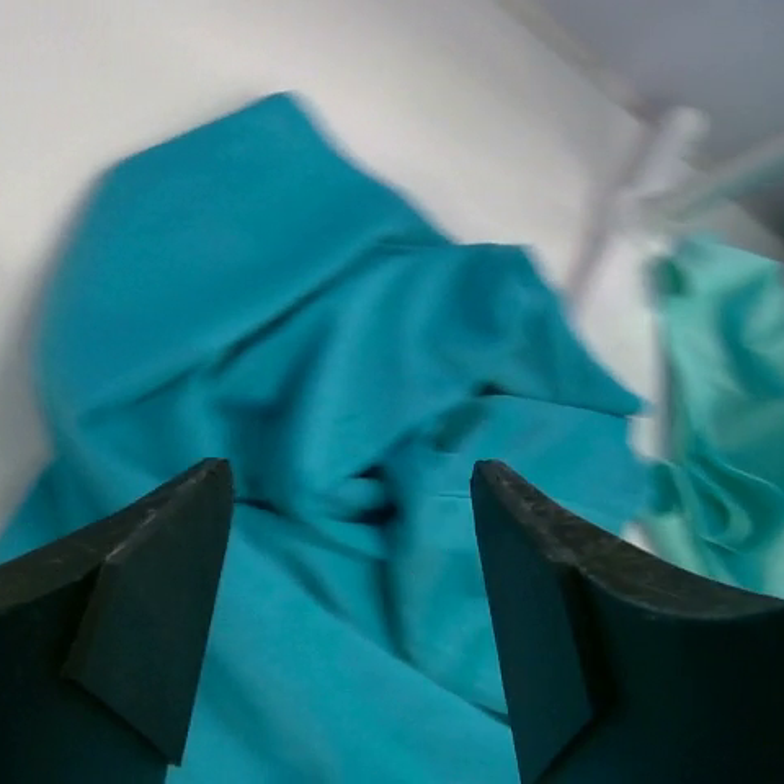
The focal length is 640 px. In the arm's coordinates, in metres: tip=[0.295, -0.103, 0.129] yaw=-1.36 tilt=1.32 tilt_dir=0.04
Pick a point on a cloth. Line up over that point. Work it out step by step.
Cloth: at (252, 306)
Spot straight below the gripper: (185, 544)
Error right in the image ≈ 0.009 m
Error up in the image ≈ 0.094 m
Image right, in the arm's axes = (cos(yaw), sin(yaw)) = (cos(-1.36), sin(-1.36)) = (0.209, -0.978)
Image up, in the arm's axes = (-sin(yaw), cos(yaw)) = (0.978, 0.209)
Move = error right × image right + error up × image up = 0.009 × (0.209, -0.978) + 0.094 × (0.978, 0.209) = (0.094, 0.011) m
New position = tip + move = (0.295, -0.103) + (0.094, 0.011) = (0.389, -0.092) m
Length of the move = √(0.094² + 0.011²) = 0.095 m
Lined up to begin with (within 0.02 m)? 0.095 ≥ 0.02, so no
